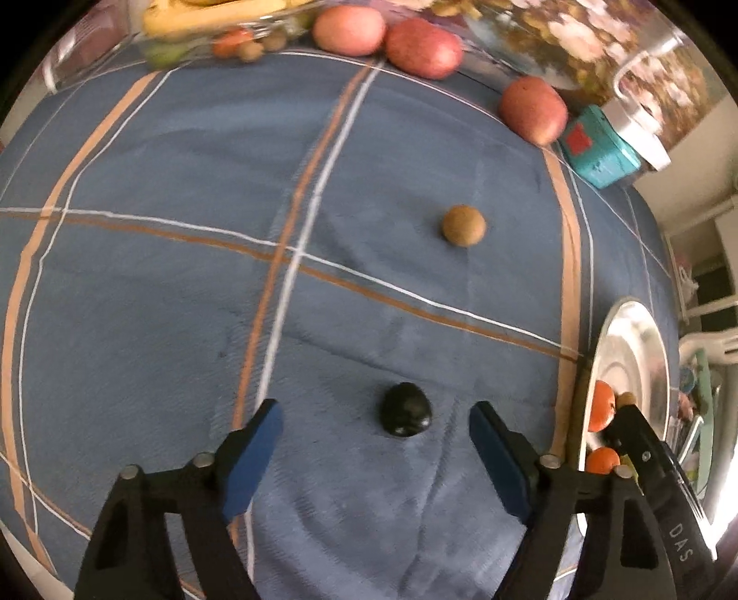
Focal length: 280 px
Query: What's the z-distance of the spot at pixel (389, 310) from the camera?
Result: 15.5 cm.
Query: Give the depth of the spot at pixel (428, 227) relative to the camera.
Result: 17.2 cm.
Query: Let me know how far beyond the small glossy black round fruit near (406, 410) the spot at pixel (434, 111) sits along the viewing direction.
Result: 6.8 cm.
Query: Depth-wise, which is further back, the spot at pixel (380, 177) or the spot at pixel (563, 226)?
Result: The spot at pixel (563, 226).
Query: Determine whether the spot at pixel (544, 428) is positioned at a distance of less than 30 cm from the camera. True or false?
Result: True.
Query: How far is the small glossy black round fruit near (406, 410) located from the spot at pixel (428, 227)?
Result: 11.2 cm.
